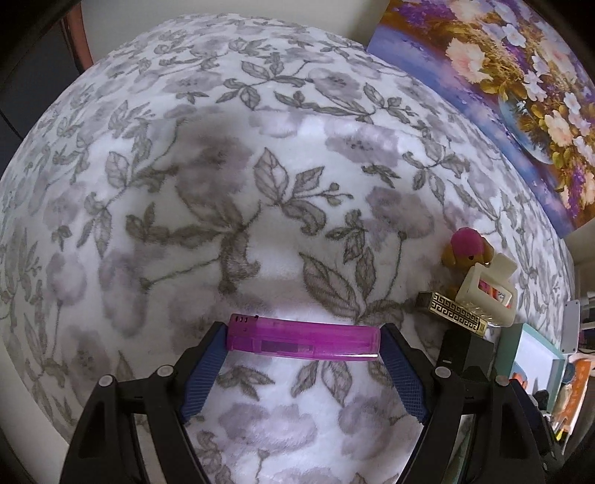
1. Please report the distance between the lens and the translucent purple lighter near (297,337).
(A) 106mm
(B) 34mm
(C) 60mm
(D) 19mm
(A)
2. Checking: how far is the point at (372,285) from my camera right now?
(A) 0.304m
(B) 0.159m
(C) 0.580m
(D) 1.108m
(B)
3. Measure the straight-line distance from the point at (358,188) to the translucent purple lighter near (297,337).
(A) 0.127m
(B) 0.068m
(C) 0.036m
(A)
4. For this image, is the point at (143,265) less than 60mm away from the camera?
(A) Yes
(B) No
(B)
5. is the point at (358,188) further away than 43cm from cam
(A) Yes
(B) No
(B)
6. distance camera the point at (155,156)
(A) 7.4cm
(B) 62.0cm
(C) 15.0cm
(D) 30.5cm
(C)
